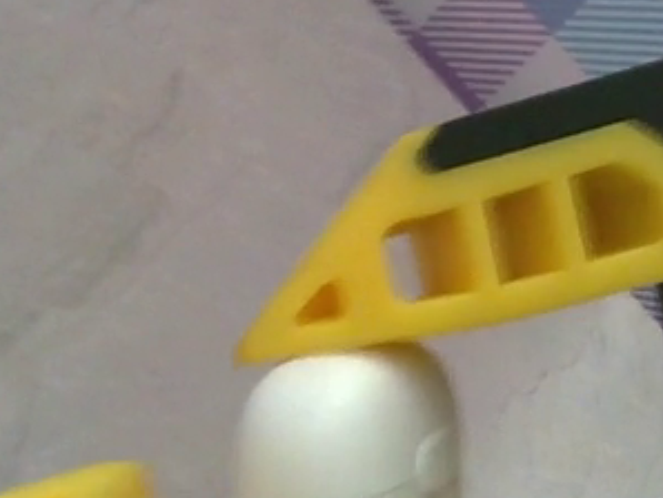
The spot at pixel (181, 45) or the spot at pixel (457, 114), farther from camera?
A) the spot at pixel (457, 114)
B) the spot at pixel (181, 45)
A) the spot at pixel (457, 114)

Distance, the spot at pixel (81, 176) to the spot at pixel (103, 323)?
A) 8 centimetres
B) 4 centimetres
A) 8 centimetres

How much further away from here is the spot at pixel (477, 465) than the spot at pixel (103, 323)?
A) 1 centimetre
B) 8 centimetres
C) 4 centimetres
D) 2 centimetres
B) 8 centimetres

What's the distance between the spot at pixel (181, 45) and the spot at pixel (210, 305)?
A) 12 centimetres
B) 6 centimetres
C) 19 centimetres
D) 8 centimetres
C) 19 centimetres

